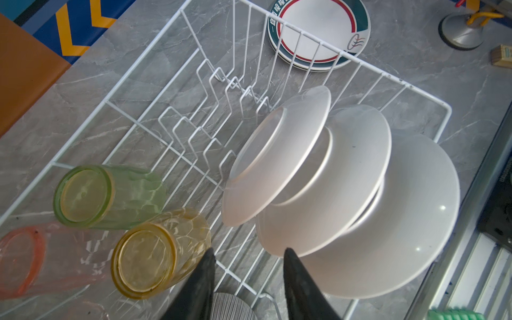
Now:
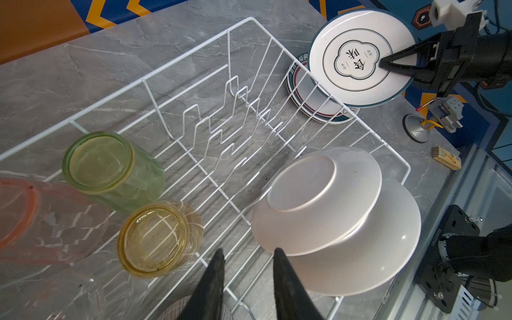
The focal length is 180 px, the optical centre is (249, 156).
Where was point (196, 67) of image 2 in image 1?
[170, 61]
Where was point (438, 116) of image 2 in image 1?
[493, 2]
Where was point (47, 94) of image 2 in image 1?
[53, 137]
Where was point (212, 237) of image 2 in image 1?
[224, 229]
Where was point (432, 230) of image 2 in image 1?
[499, 163]
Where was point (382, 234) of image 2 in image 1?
[397, 201]
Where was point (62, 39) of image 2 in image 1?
[51, 81]
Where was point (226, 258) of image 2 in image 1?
[243, 246]
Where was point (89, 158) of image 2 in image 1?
[75, 194]
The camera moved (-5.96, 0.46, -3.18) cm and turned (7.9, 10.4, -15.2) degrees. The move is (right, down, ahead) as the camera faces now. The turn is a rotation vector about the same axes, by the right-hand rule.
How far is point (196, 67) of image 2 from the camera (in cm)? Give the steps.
In image 1: (170, 61)
Lens distortion: small, but non-square pixels can throw off triangulation
Depth by eye ≈ 38.0 cm
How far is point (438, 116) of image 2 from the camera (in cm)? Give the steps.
In image 1: (493, 2)
Lens distortion: small, but non-square pixels can throw off triangulation
Depth by eye ≈ 39.8 cm
